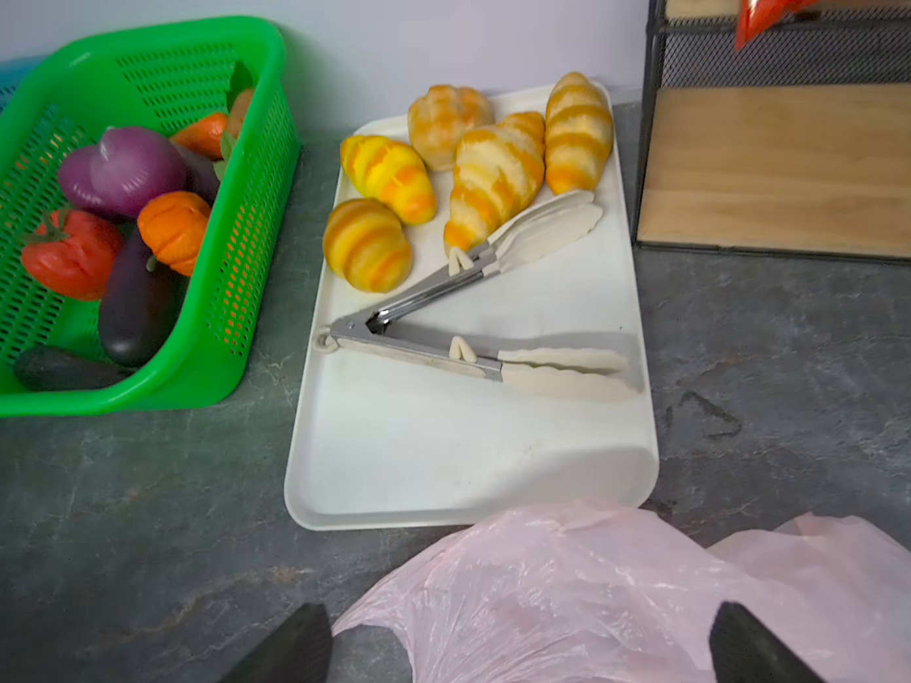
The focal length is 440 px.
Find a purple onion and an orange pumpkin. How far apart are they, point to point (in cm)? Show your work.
Purple onion: pixel (136, 167), depth ≈ 37.7 cm
Orange pumpkin: pixel (175, 213), depth ≈ 37.2 cm
Offset across the image ≈ 5.4 cm
Depth offset = 37.7 − 37.2 = 0.5 cm
Total distance = √(offset across the image² + depth offset²) = √(5.4² + 0.5²) = 5.4 cm
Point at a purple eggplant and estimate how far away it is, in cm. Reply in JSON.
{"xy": [140, 305], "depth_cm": 36.7}
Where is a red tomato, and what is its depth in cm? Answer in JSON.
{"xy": [70, 256], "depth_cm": 38.2}
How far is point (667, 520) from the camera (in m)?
0.28
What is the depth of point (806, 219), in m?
0.33
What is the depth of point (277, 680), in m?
0.07
